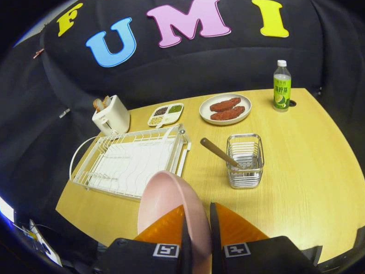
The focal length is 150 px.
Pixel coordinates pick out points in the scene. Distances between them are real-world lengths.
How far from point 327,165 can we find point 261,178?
7.21 inches

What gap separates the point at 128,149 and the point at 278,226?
0.54 meters

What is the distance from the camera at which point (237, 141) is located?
0.41 meters

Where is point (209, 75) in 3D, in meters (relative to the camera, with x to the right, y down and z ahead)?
(0.122, -0.345, 0.673)

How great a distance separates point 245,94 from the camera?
2.057 feet

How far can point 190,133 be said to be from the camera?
0.52m

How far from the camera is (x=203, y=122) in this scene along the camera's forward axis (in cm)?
54.3

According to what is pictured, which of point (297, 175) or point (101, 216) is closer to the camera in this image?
point (297, 175)

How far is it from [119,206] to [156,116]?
0.44 metres

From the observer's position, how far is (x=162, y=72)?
696 millimetres

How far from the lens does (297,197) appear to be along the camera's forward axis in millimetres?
217

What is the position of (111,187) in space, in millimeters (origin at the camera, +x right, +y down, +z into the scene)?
(-240, 184, 436)

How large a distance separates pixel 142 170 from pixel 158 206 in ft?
0.82

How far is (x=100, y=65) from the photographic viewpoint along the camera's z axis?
68.1cm

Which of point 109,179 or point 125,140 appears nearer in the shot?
point 109,179

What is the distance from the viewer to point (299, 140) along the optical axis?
1.076 feet

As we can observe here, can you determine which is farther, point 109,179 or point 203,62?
point 203,62
